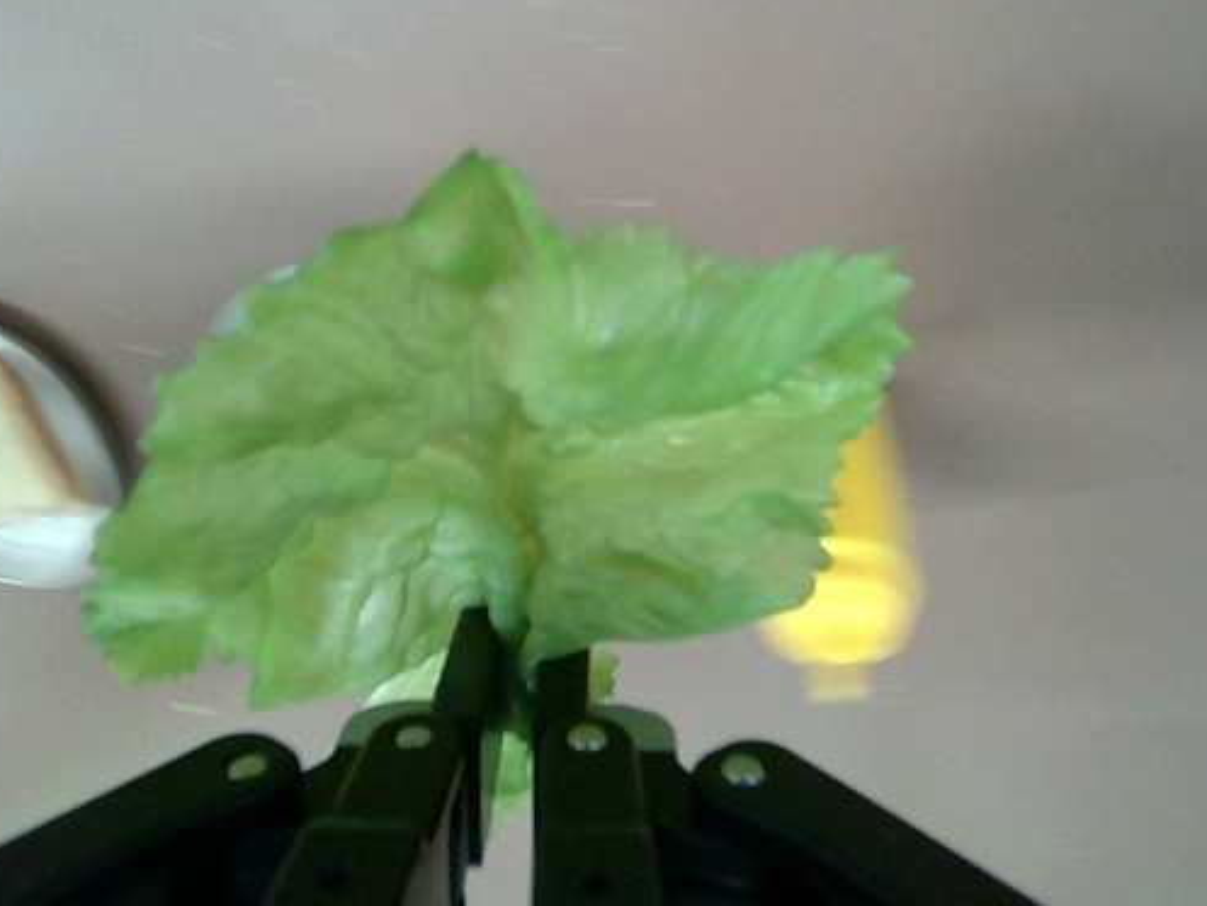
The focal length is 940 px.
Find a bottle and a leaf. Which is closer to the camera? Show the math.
Bottle: at (853, 579), depth ≈ 31.8 cm
Leaf: at (501, 445), depth ≈ 15.6 cm
Comparison: 15.6 < 31.8
Closer: leaf
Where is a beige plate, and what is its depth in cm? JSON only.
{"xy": [40, 533], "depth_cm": 60.5}
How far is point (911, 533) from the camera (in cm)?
46.4
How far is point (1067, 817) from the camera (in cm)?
51.2
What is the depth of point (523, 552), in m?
0.154
